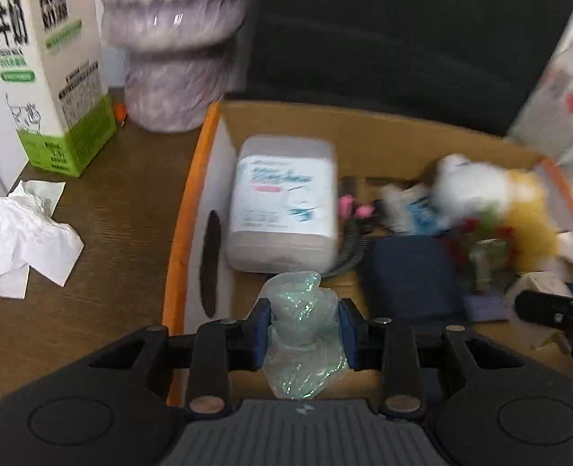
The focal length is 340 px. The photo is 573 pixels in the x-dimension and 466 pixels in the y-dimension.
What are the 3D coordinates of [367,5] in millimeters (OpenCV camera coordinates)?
(57, -166, 199)

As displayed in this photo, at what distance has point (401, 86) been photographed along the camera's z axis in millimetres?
249

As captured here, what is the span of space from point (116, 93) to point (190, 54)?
116mm

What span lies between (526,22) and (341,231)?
23.4 cm

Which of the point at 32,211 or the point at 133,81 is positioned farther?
the point at 133,81

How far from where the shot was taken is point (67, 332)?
18.3 centimetres

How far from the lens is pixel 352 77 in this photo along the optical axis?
24.9 centimetres

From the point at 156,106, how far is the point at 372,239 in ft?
0.730

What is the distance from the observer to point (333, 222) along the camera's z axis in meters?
0.196

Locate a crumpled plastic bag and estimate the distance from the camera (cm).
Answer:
(303, 341), 13.4 cm

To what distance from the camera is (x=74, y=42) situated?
18.7 centimetres

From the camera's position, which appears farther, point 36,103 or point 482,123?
point 482,123

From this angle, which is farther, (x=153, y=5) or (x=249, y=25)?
(x=249, y=25)

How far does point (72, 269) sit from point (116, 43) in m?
0.180

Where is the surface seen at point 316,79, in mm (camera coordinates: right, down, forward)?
(23, -125, 252)

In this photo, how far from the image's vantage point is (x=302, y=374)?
0.429ft

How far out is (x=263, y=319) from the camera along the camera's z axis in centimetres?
12.0

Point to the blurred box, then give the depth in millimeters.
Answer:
(202, 147), 193 millimeters

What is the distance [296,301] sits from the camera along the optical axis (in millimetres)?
140
